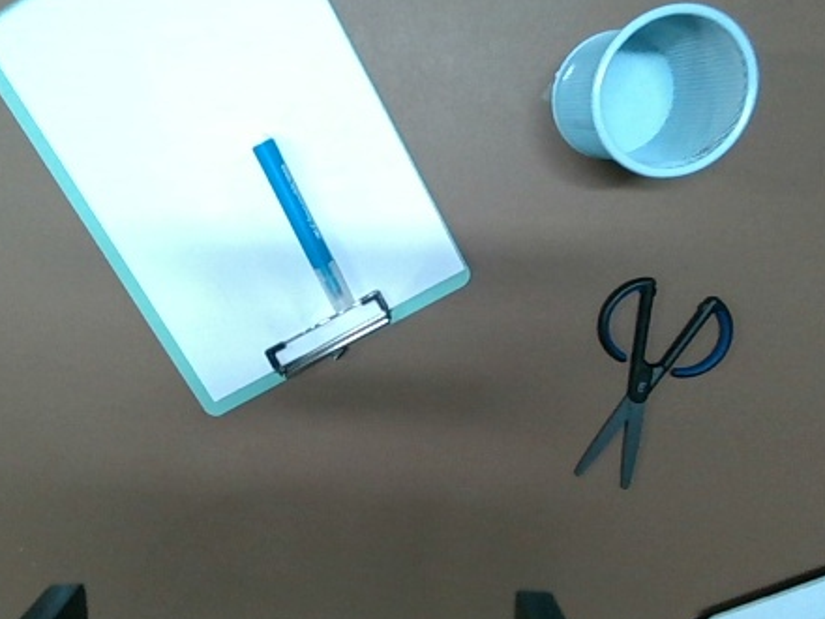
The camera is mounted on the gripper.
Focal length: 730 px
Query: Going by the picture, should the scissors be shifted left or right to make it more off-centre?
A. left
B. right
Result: B
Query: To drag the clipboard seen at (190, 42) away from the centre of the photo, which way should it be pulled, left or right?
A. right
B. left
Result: B
